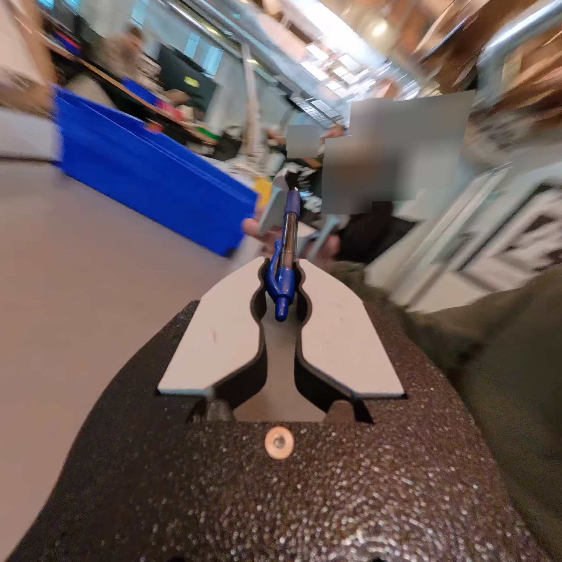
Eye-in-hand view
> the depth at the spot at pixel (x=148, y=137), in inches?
About 19.4 inches from the camera.
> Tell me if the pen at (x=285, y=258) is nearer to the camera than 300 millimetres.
Yes.
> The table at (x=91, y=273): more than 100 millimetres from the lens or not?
Yes.
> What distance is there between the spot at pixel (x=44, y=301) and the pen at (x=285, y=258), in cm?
The distance is about 18.4 centimetres.
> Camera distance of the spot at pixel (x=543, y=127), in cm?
Around 291.1 centimetres.
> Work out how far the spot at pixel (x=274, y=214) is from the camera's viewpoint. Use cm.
22.9 centimetres.
